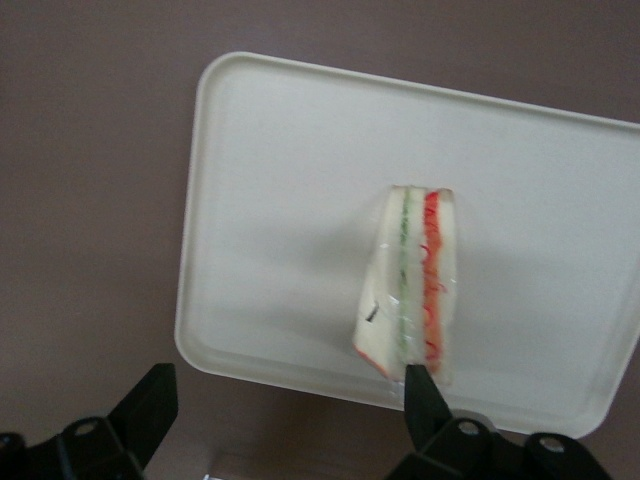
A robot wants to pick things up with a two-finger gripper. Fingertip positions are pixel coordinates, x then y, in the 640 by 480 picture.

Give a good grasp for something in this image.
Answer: [[346, 278], [462, 284]]

